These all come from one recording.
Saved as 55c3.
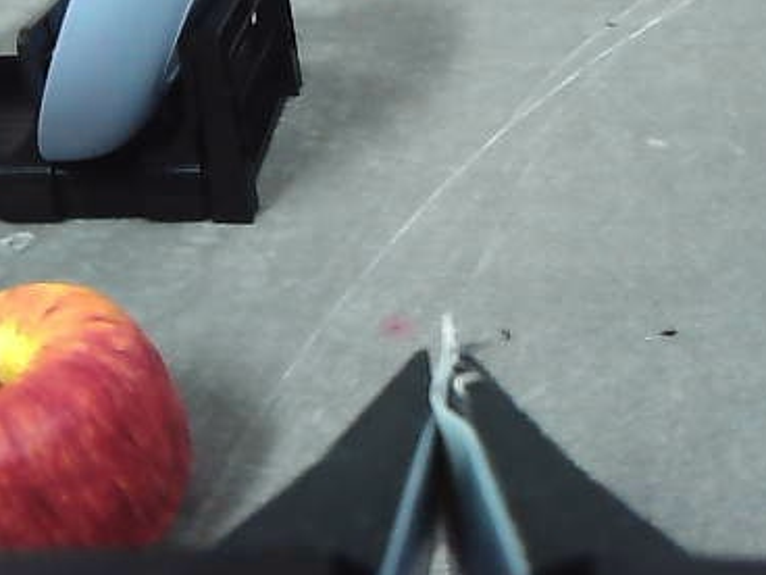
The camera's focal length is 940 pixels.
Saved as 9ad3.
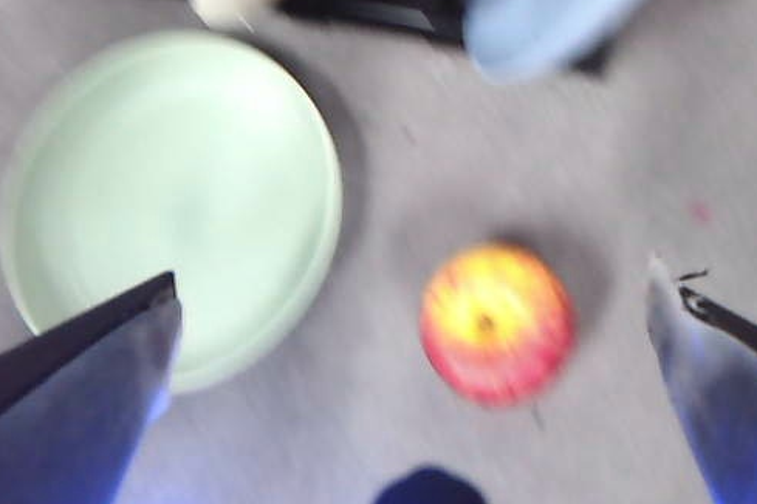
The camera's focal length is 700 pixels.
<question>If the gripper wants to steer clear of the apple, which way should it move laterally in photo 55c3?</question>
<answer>Right</answer>
